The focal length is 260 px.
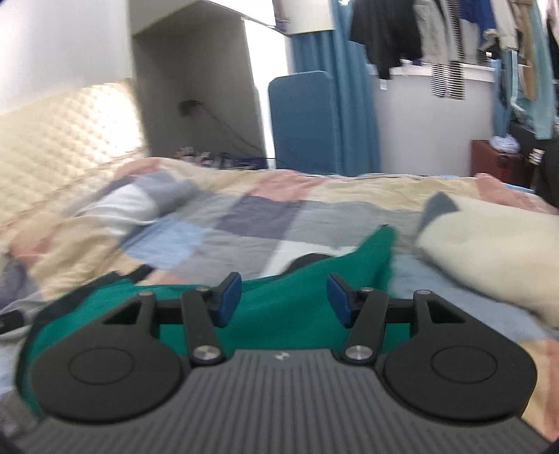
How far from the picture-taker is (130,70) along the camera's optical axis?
100.8cm

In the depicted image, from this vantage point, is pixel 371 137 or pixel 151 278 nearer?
pixel 151 278

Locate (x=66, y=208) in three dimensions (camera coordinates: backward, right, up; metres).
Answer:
(-0.728, -0.800, 0.046)

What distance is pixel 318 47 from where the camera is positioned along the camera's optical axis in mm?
1753

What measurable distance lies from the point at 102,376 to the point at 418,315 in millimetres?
92

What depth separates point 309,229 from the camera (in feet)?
1.812

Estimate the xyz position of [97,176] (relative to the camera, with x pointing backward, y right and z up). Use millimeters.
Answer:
(-857, -749, 182)

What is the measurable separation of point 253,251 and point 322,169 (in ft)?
2.993

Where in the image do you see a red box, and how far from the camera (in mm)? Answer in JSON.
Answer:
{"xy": [496, 161], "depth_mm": 1337}

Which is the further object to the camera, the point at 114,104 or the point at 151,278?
the point at 114,104

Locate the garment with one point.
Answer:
(383, 241)

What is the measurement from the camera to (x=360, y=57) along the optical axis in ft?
5.487

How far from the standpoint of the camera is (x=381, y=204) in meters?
0.559

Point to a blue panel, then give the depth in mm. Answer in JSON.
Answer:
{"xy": [300, 119], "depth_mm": 1287}

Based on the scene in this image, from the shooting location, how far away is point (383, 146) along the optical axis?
6.770 ft

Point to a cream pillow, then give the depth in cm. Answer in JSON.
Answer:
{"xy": [489, 251], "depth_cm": 28.7}

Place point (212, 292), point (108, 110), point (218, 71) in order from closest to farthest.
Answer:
point (212, 292)
point (108, 110)
point (218, 71)

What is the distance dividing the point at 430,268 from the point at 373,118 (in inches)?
73.81

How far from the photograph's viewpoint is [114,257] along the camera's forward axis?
0.507 meters

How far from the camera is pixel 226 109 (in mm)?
1374

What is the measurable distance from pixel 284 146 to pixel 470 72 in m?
1.740
